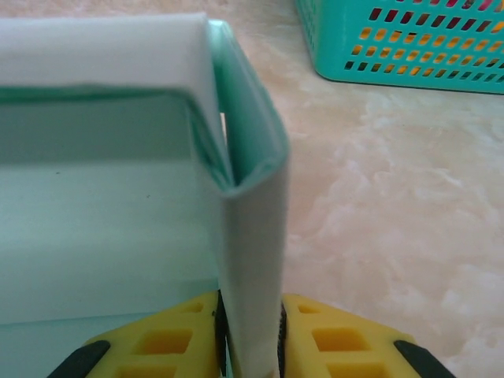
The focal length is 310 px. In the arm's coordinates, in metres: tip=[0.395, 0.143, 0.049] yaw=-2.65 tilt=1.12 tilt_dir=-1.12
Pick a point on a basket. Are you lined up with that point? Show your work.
Basket: at (417, 43)
Where the gripper would land, going straight down: (244, 342)
Offset right in the image: about 0.114 m
Offset up in the image: about 0.178 m
Image right, in the arm's axes = (cos(yaw), sin(yaw)) = (cos(-2.65), sin(-2.65)) = (-0.882, -0.472)
Image up, in the arm's axes = (-sin(yaw), cos(yaw)) = (0.472, -0.882)
Move = offset right * image right + offset up * image up = 0.114 * (-0.882, -0.472) + 0.178 * (0.472, -0.882) = (-0.017, -0.211) m
Goal = tip + move = (0.395, 0.143) + (-0.017, -0.211) = (0.378, -0.068) m
Distance to move = sqrt((-0.017)^2 + (-0.211)^2) = 0.212 m
Lined up (within 0.02 m)? 0.212 >= 0.02, so no
